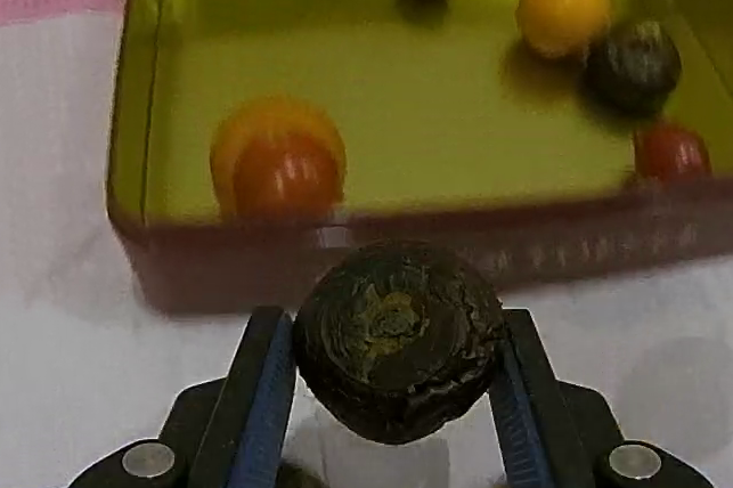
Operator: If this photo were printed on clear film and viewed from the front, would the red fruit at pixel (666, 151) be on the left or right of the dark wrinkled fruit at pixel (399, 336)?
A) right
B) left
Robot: A
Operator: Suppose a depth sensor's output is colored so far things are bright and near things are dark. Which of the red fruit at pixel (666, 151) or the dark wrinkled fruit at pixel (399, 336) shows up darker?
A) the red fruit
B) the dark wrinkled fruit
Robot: B
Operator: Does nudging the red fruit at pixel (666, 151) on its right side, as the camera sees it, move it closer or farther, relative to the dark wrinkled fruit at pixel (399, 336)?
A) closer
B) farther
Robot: A
